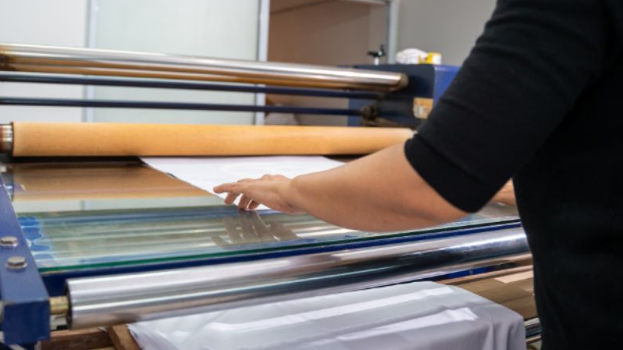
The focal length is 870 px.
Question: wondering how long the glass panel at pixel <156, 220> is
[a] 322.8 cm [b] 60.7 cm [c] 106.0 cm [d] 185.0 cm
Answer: c

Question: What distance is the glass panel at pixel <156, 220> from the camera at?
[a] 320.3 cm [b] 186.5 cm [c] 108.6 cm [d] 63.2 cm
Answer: b

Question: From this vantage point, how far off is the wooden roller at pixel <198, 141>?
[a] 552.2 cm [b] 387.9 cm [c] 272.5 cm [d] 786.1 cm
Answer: c

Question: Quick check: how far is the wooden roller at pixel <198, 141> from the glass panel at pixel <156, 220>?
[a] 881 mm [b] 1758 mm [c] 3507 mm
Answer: a

